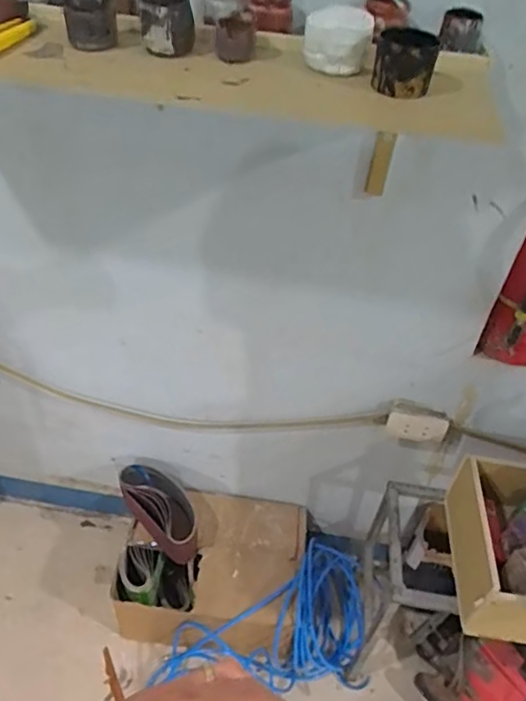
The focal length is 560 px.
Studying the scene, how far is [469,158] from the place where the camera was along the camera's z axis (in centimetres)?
81.0

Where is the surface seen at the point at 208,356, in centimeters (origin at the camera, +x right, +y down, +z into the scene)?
(-11.4, 1.3, 116.7)

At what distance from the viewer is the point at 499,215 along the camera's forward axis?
2.883 feet

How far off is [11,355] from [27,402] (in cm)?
14.4

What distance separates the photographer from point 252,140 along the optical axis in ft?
2.661

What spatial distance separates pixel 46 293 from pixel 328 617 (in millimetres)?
1058

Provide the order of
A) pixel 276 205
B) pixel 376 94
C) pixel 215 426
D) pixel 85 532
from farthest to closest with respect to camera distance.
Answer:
pixel 85 532
pixel 215 426
pixel 276 205
pixel 376 94

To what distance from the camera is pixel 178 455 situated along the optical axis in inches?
54.45

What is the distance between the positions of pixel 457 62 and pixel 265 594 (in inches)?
43.47

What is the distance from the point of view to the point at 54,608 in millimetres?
1409

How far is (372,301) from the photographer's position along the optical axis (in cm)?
102.8

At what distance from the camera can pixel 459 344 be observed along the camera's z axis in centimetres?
105.9

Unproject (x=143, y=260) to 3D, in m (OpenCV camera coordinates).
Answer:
(-0.222, -0.167, 1.038)

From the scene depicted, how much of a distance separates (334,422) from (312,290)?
0.346 metres

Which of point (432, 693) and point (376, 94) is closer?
point (376, 94)

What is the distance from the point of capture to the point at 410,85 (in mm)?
599

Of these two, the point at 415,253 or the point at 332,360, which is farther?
the point at 332,360

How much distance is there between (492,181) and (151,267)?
600 mm

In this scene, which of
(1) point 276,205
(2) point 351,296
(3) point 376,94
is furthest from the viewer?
(2) point 351,296

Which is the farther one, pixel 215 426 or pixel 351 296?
pixel 215 426

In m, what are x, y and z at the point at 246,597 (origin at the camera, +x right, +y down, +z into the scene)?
(-0.038, 0.559, 1.264)

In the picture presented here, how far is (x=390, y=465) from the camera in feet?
4.291

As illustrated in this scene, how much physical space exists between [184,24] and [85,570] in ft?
4.382
